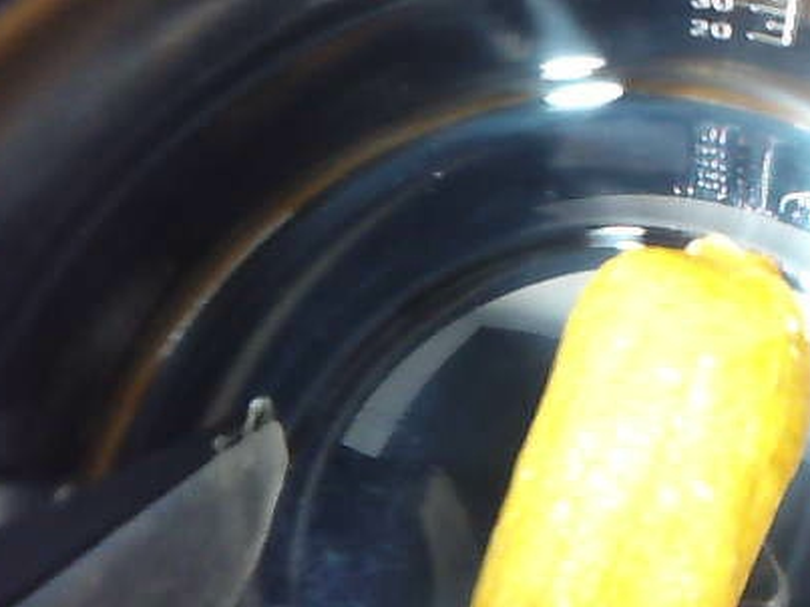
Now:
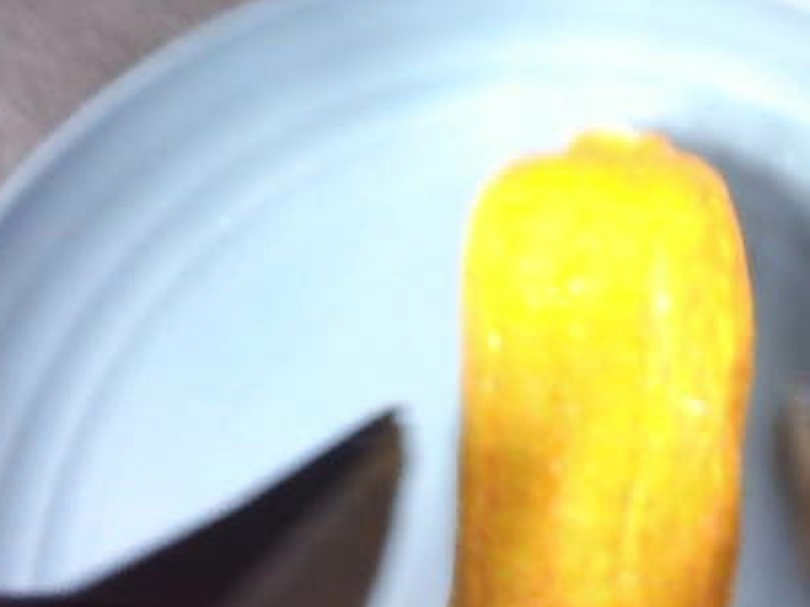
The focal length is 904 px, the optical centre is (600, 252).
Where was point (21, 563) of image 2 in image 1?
out of view
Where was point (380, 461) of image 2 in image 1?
on the gripper
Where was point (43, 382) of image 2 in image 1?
out of view
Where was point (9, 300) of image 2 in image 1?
out of view
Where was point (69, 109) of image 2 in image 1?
out of view
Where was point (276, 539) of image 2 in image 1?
on the gripper
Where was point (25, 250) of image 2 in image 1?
out of view
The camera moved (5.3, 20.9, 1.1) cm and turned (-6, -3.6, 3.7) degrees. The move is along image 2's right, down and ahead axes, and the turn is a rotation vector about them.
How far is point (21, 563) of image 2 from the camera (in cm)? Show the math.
In image 1: out of view, so can't triangulate
Depth by eye ≈ 14.8 cm
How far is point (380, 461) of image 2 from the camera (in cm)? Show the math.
In image 1: it moves with the camera, so can't triangulate
Depth by eye ≈ 11.7 cm
